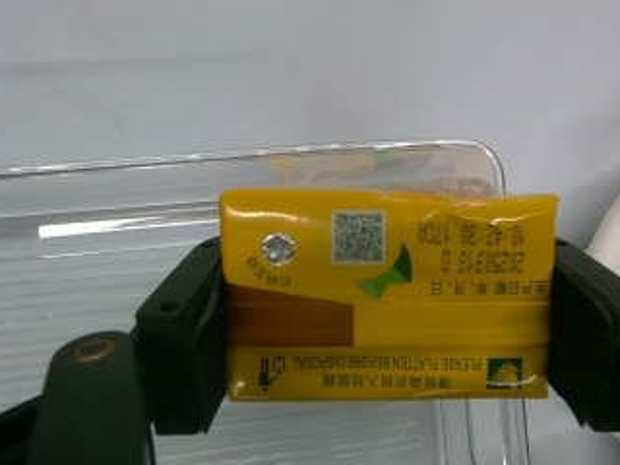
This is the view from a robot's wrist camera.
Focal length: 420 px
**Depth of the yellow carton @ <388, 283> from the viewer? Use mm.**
79

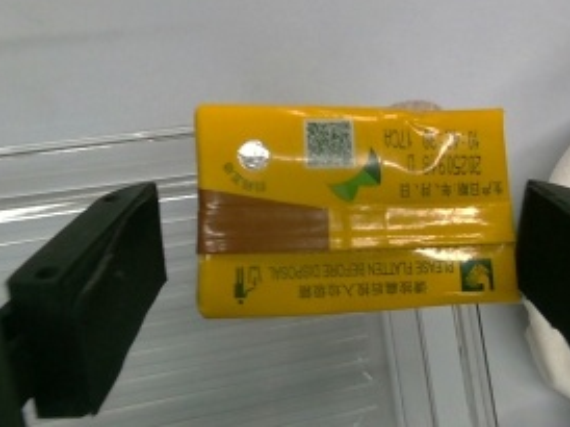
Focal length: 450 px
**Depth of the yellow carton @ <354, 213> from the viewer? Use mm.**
89

